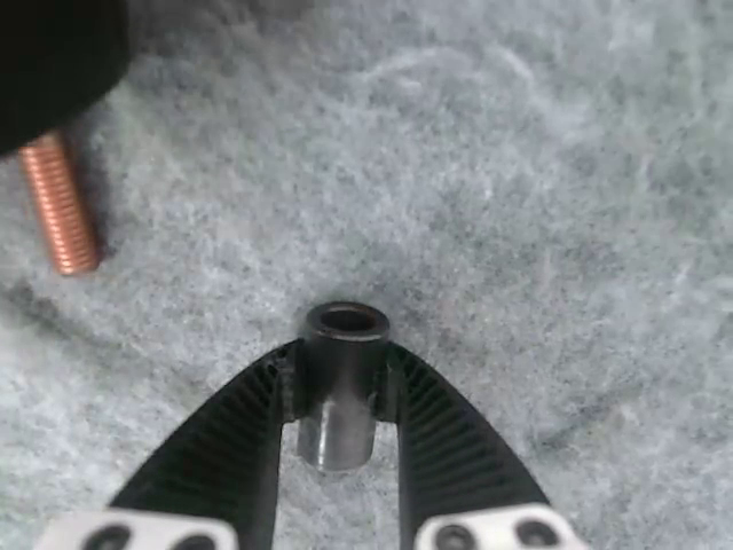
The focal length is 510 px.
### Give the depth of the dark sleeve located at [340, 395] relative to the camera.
Around 11.1 cm.

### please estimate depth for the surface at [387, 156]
Estimated at 11.0 cm.

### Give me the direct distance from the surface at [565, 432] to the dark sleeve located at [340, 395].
The distance is about 6.3 cm.

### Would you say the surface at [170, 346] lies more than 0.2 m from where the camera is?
no

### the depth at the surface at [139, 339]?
It's about 12.2 cm away.

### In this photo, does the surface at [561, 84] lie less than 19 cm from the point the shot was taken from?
yes

